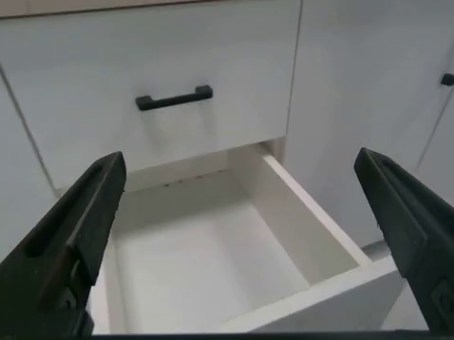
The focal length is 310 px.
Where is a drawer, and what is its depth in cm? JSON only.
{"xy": [85, 61], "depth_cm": 36.8}
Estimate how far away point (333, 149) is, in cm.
61.2
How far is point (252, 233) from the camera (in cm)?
60.3
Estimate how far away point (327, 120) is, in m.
0.558
